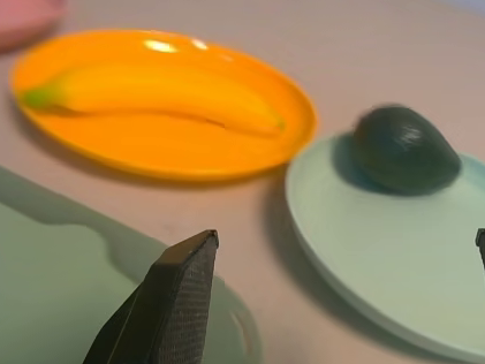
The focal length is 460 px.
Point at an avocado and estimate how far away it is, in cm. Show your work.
Location: (402, 152)
Edges: (364, 114), (438, 189)
Span in the image = √((438 − 364)² + (189 − 114)²) = 105 px
Actual span ≈ 7.3 cm
Depth = focal length × actual span / span in the image = 460 × 7.3 / 105 = 32.0 cm
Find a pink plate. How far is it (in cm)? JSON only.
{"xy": [21, 5], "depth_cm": 36.9}
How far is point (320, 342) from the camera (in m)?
0.21
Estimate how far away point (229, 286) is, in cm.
22.2
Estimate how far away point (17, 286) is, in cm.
19.1
